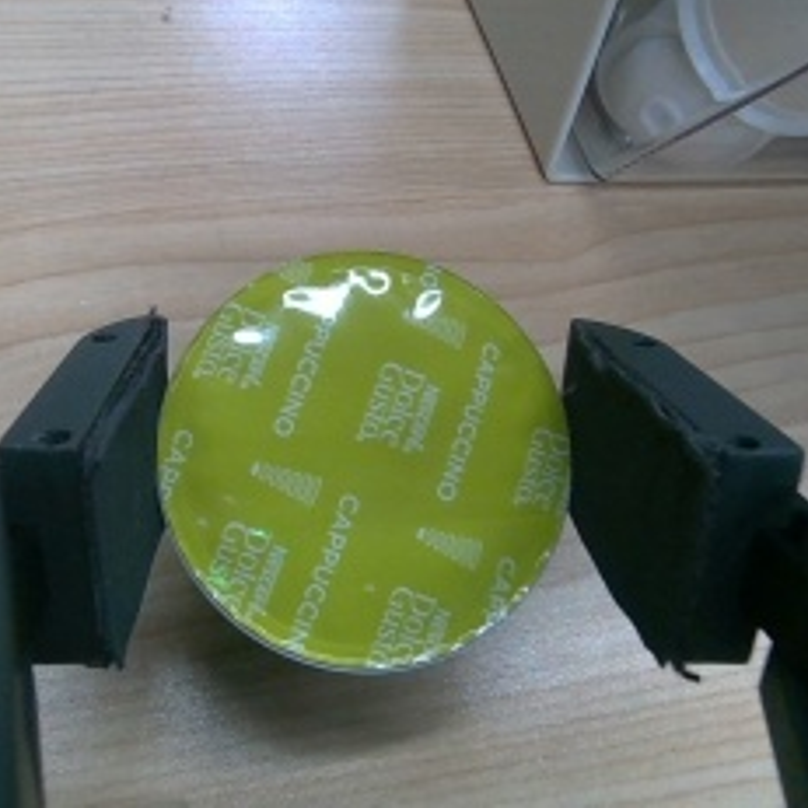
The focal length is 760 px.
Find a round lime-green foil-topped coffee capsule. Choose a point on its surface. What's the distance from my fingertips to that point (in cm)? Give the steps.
Where the fingertips would meet: at (352, 355), depth: about 10.8 cm
Round lime-green foil-topped coffee capsule: at (365, 445), depth: about 8.6 cm
Forward = object depth - fingertip depth = 8.6 - 10.8 = -2.2 cm
Right of the fingertips: about 0.1 cm
Down from the fingertips: about 1.1 cm
Straight-line distance = sqrt(forward^2 + right^2 + down^2) = sqrt((-2.2)^2 + 0.1^2 + 1.1^2) = 2.5 cm
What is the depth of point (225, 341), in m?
0.087
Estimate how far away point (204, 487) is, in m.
0.084
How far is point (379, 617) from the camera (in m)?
0.084
